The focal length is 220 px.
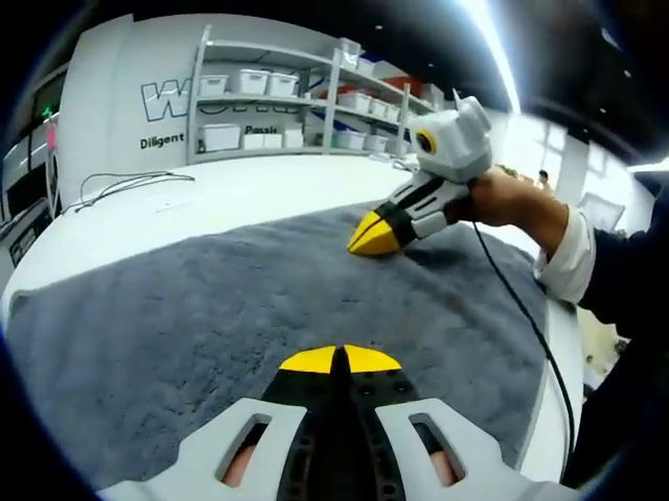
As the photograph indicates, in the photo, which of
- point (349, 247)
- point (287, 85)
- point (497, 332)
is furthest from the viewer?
point (287, 85)

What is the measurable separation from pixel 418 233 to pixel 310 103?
8.145 ft

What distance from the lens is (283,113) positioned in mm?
2493

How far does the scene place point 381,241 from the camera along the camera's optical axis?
21.6 centimetres

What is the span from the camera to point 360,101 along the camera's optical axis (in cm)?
251.0

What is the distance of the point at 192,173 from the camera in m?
0.59

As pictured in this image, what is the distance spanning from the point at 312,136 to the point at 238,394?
333.8 cm

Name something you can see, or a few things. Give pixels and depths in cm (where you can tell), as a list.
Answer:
- white table (209,204): 33.9 cm
- black cord (537,331)
- dark grey fluffy towel (209,313): 13.5 cm

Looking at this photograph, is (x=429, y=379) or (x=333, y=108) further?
(x=333, y=108)

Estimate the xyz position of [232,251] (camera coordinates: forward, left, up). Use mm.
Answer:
(209, 108, -1)

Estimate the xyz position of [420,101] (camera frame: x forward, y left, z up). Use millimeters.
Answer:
(3231, -1527, 2749)

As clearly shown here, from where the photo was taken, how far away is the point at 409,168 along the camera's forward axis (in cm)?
100.3

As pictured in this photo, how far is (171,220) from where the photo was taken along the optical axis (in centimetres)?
26.7

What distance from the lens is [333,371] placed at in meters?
0.08

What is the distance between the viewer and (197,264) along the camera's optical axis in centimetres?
18.1

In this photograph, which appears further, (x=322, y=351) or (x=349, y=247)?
(x=349, y=247)

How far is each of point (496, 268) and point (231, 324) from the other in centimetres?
29.3
